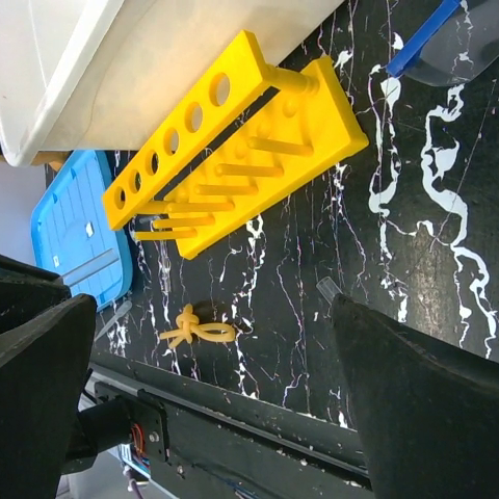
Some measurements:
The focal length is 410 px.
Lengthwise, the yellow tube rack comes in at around 10 inches.
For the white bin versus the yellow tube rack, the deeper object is the yellow tube rack.
